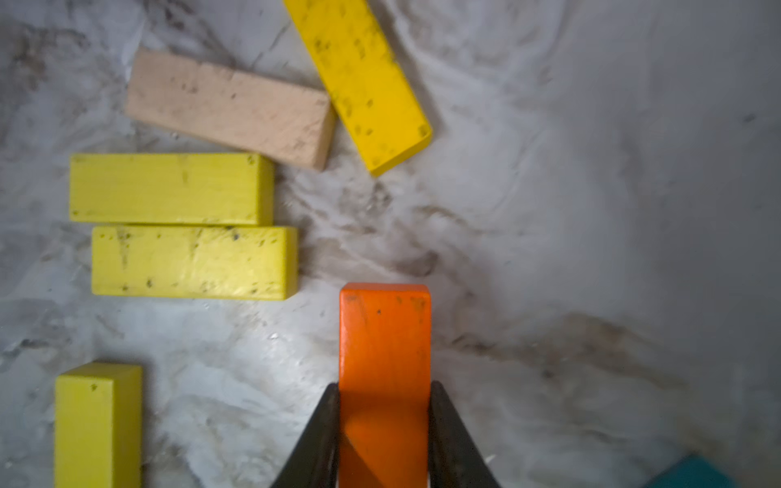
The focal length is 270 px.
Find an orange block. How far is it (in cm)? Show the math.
Location: (383, 312)
Opposite edges: (338, 385), (430, 386)
Span in pixels = √((430 - 338)² + (386 - 385)²) = 92 px
Physical span ≈ 2.8 cm
Distance from the camera = focal length × physical span / span in pixels = 270 × 2.8 / 92 = 8.2 cm
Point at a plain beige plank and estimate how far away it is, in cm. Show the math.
Location: (237, 109)
Opposite edges: (129, 84), (332, 134)
Span in pixels = √((332 - 129)² + (134 - 84)²) = 209 px
Physical span ≈ 9.3 cm
Distance from the camera = focal length × physical span / span in pixels = 270 × 9.3 / 209 = 12.0 cm
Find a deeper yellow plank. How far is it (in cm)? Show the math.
Location: (372, 97)
Opposite edges: (327, 90), (393, 56)
Span in pixels = √((393 - 327)² + (90 - 56)²) = 74 px
Physical span ≈ 3.0 cm
Distance from the camera = focal length × physical span / span in pixels = 270 × 3.0 / 74 = 10.9 cm
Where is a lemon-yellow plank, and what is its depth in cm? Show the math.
Location: (169, 261)
Opposite edges: (92, 261), (297, 263)
Span in pixels = √((297 - 92)² + (263 - 261)²) = 205 px
Physical span ≈ 9.4 cm
Distance from the camera = focal length × physical span / span in pixels = 270 × 9.4 / 205 = 12.4 cm
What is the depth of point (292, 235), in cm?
12.3
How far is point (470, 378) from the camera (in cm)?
12.4
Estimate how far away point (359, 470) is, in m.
0.084
